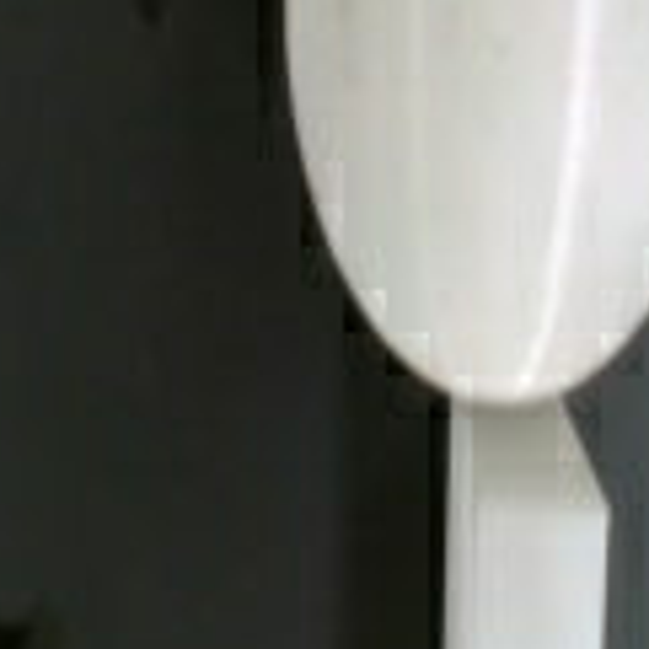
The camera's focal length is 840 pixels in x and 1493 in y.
Depth reading at the narrower stem at pixel [522, 614]? Answer in a sentence.
The depth is 13.2 centimeters.
which is deeper the bulb at pixel [528, 24] or point [329, 576]
Answer in a sentence.
That would be point [329, 576].
Give the depth of point [67, 506] relative to the camera. Answer in a sentence.
I'd estimate 16.3 centimeters.
Depth of the dark table at pixel [2, 185] minus depth of point [453, 18]? Tell me briefly.
5.7 centimeters.
Camera distance of point [490, 67]? Answer in a sentence.
The camera is 9.7 centimeters from point [490, 67].
nearer the camera? point [555, 539] or point [147, 442]
Answer in a sentence.
Point [555, 539] is nearer.
Any idea how far the narrower stem at pixel [522, 614] is from point [147, 442]? Tell me briefly.
Straight line: 7.1 centimeters.
How far away from the viewer does point [496, 217] sit? Answer in a sentence.
It's roughly 10.3 centimeters from the lens.
